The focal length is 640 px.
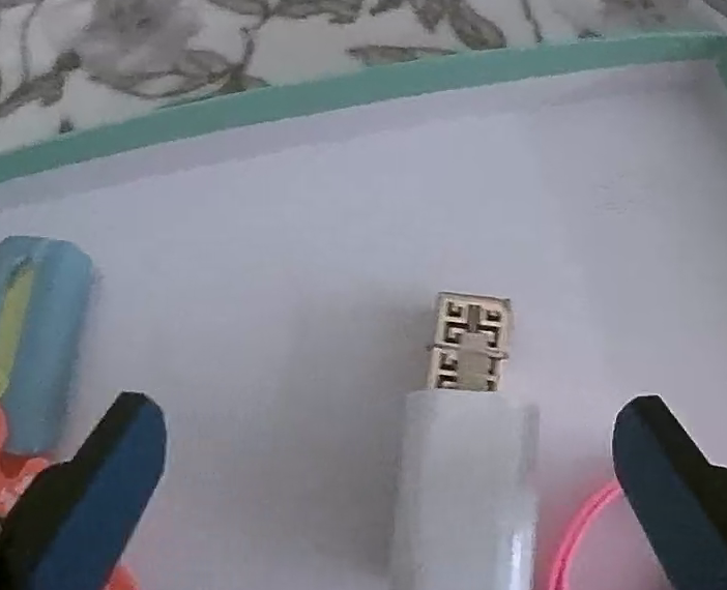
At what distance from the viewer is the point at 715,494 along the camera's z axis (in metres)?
0.076

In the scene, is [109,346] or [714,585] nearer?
[714,585]

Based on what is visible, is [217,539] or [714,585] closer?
[714,585]

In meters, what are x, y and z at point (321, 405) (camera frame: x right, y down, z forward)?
(-0.012, 0.031, 0.178)

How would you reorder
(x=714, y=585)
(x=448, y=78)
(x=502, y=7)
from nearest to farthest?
(x=714, y=585)
(x=448, y=78)
(x=502, y=7)

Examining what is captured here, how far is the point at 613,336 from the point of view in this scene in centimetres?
17.6

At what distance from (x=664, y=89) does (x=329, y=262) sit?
0.130m

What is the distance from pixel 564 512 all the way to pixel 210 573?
3.89 inches

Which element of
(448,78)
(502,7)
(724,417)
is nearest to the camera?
(724,417)

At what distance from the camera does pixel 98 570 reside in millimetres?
83

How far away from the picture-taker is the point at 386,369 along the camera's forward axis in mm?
180

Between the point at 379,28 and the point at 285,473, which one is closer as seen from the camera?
the point at 285,473

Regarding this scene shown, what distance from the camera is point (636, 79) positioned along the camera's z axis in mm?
193

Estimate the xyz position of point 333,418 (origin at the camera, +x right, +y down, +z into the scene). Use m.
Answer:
(-0.008, 0.035, 0.176)

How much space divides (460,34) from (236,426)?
0.159m

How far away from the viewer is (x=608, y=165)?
7.60 inches

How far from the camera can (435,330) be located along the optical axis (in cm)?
16.7

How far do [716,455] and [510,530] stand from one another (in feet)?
0.295

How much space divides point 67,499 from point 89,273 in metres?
0.125

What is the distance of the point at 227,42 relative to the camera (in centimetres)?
22.9

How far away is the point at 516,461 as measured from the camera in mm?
115

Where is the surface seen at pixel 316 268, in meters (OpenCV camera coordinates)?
(-0.014, -0.008, 0.191)

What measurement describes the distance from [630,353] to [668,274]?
0.029 metres
